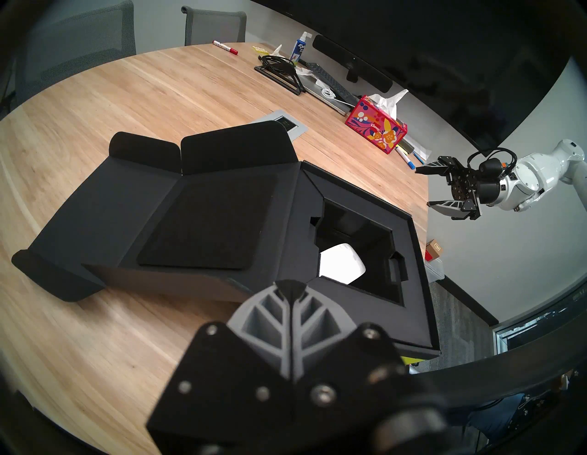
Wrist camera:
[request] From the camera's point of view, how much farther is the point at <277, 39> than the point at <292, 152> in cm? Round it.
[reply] 90 cm
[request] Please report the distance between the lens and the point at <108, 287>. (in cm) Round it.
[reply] 26 cm
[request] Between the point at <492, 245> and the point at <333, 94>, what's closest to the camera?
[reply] the point at <333, 94>
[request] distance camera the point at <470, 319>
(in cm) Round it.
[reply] 171 cm
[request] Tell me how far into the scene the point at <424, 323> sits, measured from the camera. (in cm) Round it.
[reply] 25 cm
